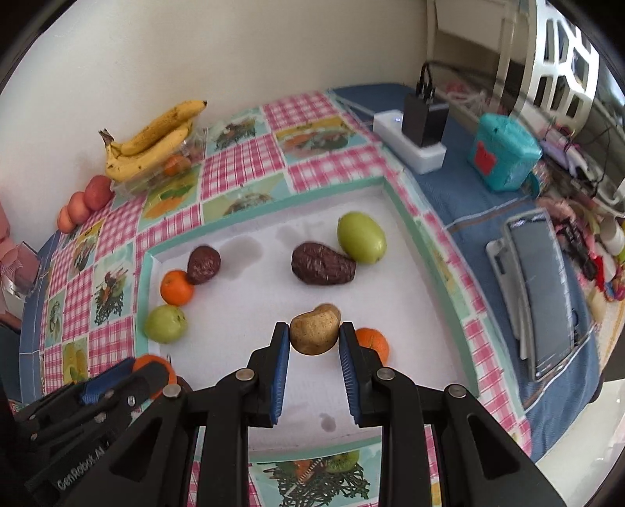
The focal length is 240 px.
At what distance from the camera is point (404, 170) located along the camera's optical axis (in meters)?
0.255

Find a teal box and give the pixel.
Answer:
(504, 154)

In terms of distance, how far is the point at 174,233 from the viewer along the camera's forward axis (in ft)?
0.886

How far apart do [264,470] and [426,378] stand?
0.519 feet

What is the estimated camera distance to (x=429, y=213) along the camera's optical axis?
0.232m

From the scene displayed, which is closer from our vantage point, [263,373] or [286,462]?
[263,373]

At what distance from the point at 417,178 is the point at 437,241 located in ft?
0.287

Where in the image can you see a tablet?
(541, 296)

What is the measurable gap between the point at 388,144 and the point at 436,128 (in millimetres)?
80

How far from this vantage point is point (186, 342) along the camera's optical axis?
0.207m

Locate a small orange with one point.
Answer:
(373,343)

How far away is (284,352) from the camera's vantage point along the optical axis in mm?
97

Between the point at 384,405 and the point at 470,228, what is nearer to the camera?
the point at 384,405

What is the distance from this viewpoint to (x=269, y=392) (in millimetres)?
71

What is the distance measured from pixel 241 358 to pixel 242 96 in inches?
17.98

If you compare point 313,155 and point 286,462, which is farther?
point 313,155

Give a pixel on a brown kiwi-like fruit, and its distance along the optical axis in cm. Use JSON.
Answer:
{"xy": [315, 330], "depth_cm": 10.8}

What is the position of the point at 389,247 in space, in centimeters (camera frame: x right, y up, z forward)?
(7.5, 2.0, 22.0)

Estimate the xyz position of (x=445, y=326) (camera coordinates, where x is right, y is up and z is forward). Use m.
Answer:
(0.112, -0.049, 0.173)

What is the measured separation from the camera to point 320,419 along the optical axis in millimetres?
164

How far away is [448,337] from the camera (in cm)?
17.0

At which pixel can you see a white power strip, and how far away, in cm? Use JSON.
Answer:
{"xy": [408, 142], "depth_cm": 25.0}
